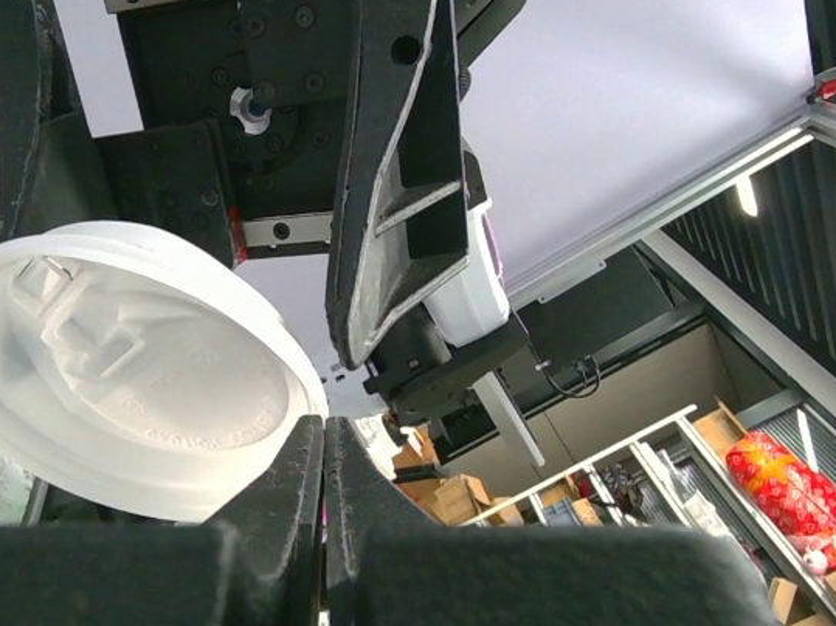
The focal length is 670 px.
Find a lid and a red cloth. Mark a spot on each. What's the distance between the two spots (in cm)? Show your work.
Lid: pixel (117, 363), depth ~ 16.0 cm
Red cloth: pixel (801, 499), depth ~ 362.6 cm
Gap across the image ~ 275.4 cm
Depth gap = 362.6 - 16.0 = 346.6 cm
Total distance = sqrt(gap across the image**2 + depth gap**2) = sqrt(275.4**2 + 346.6**2) = 442.7 cm
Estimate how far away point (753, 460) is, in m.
3.827
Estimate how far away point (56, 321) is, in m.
0.151
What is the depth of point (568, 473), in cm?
431.3
